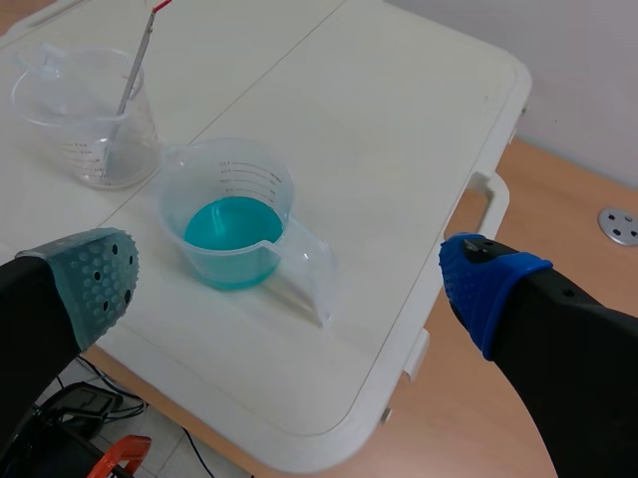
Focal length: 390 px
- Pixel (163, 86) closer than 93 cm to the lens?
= Yes.
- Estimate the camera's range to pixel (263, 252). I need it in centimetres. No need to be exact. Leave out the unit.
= 27
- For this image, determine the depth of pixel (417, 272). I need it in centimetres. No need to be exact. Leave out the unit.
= 34
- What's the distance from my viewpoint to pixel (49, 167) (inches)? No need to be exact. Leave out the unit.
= 14
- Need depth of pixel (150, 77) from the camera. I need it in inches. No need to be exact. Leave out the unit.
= 17
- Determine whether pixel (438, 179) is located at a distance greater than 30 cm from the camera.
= Yes.
